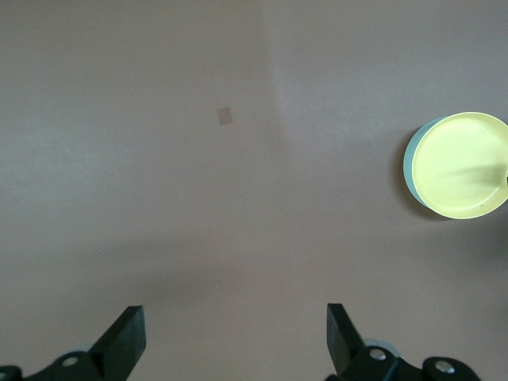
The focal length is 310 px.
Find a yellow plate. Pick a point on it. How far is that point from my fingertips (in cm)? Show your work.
Where the fingertips would meet: pixel (237, 310), depth ≈ 16.4 cm
Yellow plate: pixel (461, 155), depth ≈ 56.1 cm
Forward = object depth − fingertip depth = 56.1 − 16.4 = 39.7 cm
Right of the fingertips ≈ 38.8 cm
Down from the fingertips ≈ -13.4 cm
Straight-line distance = √(forward² + right² + down²) = √(39.7² + 38.8² + (-13.4)²) = 57.1 cm
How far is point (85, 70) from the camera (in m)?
0.549
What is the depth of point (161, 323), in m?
0.586
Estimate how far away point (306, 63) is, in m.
0.554
